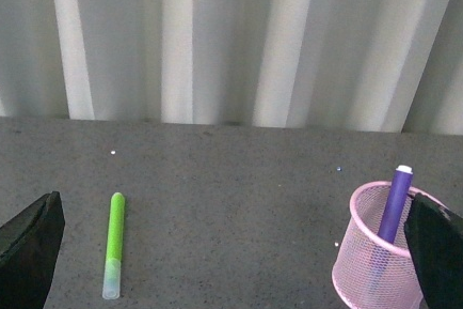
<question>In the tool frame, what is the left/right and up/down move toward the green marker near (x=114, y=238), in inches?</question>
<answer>It's 3.5 in to the left and 10.2 in down.</answer>
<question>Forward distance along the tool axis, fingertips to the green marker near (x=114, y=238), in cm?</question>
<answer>I'd say 24.7 cm.</answer>
